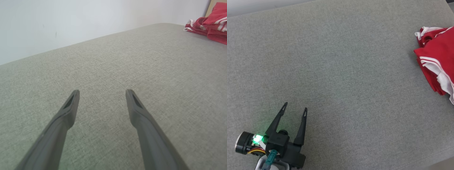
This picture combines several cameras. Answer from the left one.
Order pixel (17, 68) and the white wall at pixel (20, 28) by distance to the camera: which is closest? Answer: pixel (17, 68)
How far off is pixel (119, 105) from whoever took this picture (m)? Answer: approx. 0.131 meters
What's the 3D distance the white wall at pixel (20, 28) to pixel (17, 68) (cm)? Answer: approx. 28.6 centimeters
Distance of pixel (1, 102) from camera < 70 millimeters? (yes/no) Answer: no
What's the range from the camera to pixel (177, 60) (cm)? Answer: approx. 21.3 centimeters
